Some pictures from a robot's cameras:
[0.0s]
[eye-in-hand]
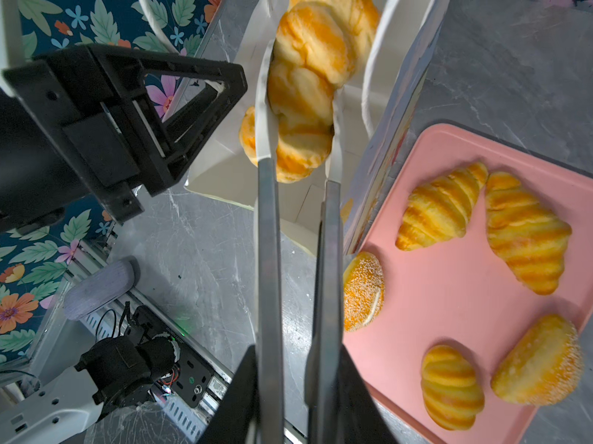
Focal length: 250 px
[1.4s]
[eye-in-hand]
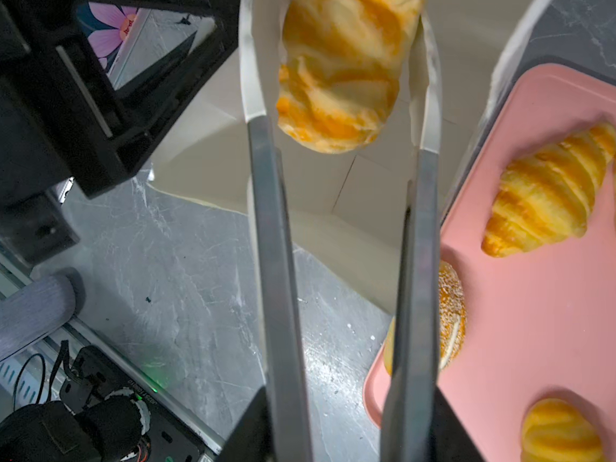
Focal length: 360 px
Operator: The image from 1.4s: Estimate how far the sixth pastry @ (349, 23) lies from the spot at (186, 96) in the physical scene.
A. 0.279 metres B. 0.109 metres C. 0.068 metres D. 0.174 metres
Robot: C.
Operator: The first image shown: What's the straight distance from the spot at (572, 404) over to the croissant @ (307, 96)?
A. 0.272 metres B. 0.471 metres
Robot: B.
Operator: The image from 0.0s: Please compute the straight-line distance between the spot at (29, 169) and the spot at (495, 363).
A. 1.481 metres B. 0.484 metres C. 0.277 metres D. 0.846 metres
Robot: B.
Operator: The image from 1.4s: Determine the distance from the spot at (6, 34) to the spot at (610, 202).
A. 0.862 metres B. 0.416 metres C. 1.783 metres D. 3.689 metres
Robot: B.
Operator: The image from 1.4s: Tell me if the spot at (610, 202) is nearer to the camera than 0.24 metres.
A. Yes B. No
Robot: B.
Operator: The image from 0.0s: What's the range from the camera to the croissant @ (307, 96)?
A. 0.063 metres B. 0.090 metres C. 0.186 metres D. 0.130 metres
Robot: D.
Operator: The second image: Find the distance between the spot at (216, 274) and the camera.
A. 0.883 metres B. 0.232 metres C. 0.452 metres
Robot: C.
